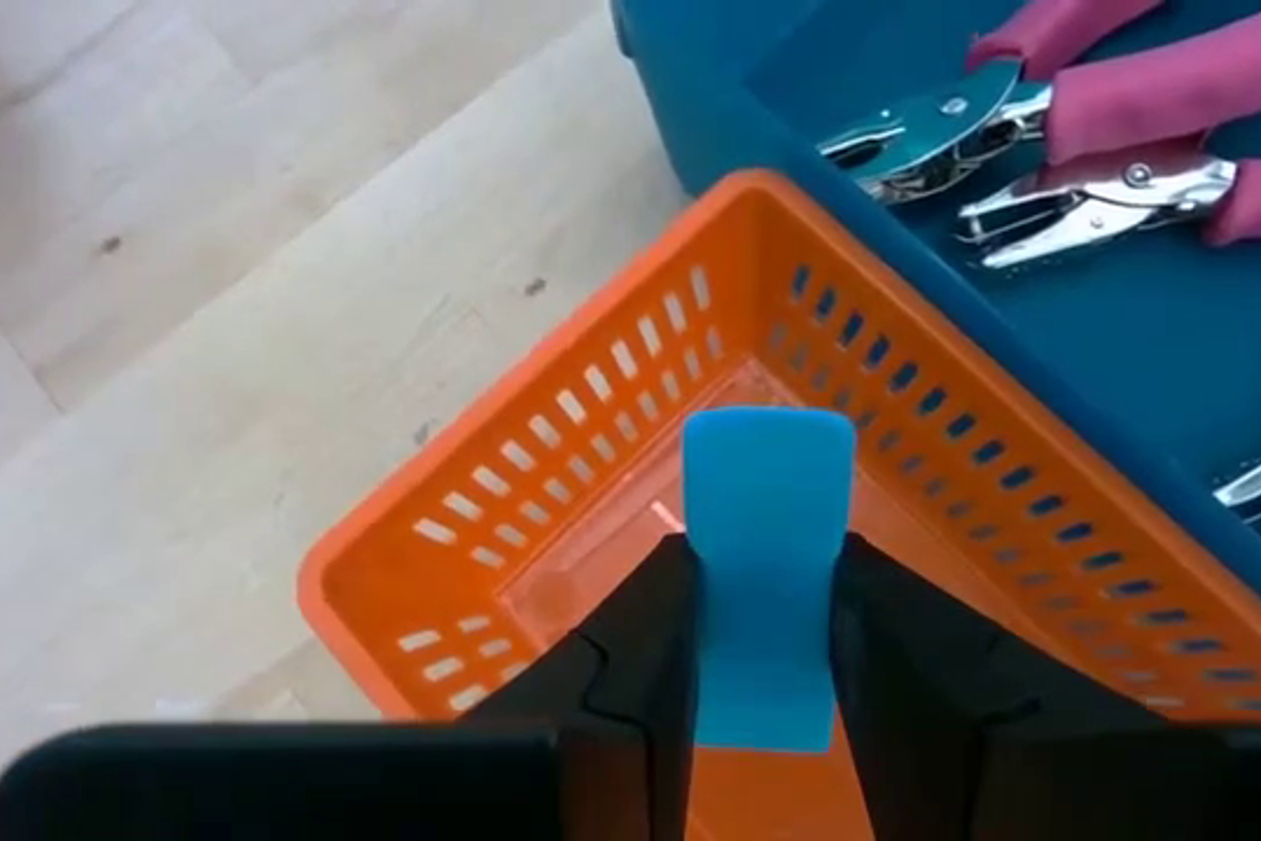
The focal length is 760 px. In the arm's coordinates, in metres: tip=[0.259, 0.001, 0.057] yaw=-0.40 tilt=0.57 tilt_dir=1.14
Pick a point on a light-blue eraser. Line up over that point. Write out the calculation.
Light-blue eraser: pixel (764, 454)
Going straight down, the gripper lands at: (755, 560)
Gap right in the picture ≈ -0.001 m
Gap up in the picture ≈ 0.010 m
Picture right, in the arm's axes = (cos(yaw), sin(yaw)) = (cos(-0.40), sin(-0.40)) = (0.921, -0.389)
Picture up, in the arm's axes = (-sin(yaw), cos(yaw)) = (0.389, 0.921)
Move = gap right * picture right + gap up * picture up = -0.001 * (0.921, -0.389) + 0.010 * (0.389, 0.921) = (0.003, 0.010) m
Target = tip + move = (0.259, 0.001) + (0.003, 0.010) = (0.262, 0.011) m
Distance to move = sqrt(0.003^2 + 0.010^2) = 0.010 m
Lined up already (within 0.02 m)? 0.010 < 0.02, so yes
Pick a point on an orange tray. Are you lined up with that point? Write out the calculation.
Orange tray: pixel (760, 314)
Going straight down, the gripper lands at: (755, 560)
Gap right in the picture ≈ 0.008 m
Gap up in the picture ≈ 0.056 m
Picture right, in the arm's axes = (cos(yaw), sin(yaw)) = (cos(-0.40), sin(-0.40)) = (0.921, -0.389)
Picture up, in the arm's axes = (-sin(yaw), cos(yaw)) = (0.389, 0.921)
Move = gap right * picture right + gap up * picture up = 0.008 * (0.921, -0.389) + 0.056 * (0.389, 0.921) = (0.029, 0.048) m
Target = tip + move = (0.259, 0.001) + (0.029, 0.048) = (0.288, 0.049) m
Distance to move = sqrt(0.029^2 + 0.048^2) = 0.056 m
Lined up (within 0.02 m)? 0.056 >= 0.02, so no
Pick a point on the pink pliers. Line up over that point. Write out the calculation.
Pink pliers: pixel (1129, 178)
Going straight down, the gripper lands at: (755, 560)
Gap right in the picture ≈ 0.101 m
Gap up in the picture ≈ 0.096 m
Picture right, in the arm's axes = (cos(yaw), sin(yaw)) = (cos(-0.40), sin(-0.40)) = (0.921, -0.389)
Picture up, in the arm's axes = (-sin(yaw), cos(yaw)) = (0.389, 0.921)
Move = gap right * picture right + gap up * picture up = 0.101 * (0.921, -0.389) + 0.096 * (0.389, 0.921) = (0.130, 0.049) m
Target = tip + move = (0.259, 0.001) + (0.130, 0.049) = (0.389, 0.050) m
Distance to move = sqrt(0.130^2 + 0.049^2) = 0.139 m
Lined up already (within 0.02 m)? 0.139 >= 0.02, so no
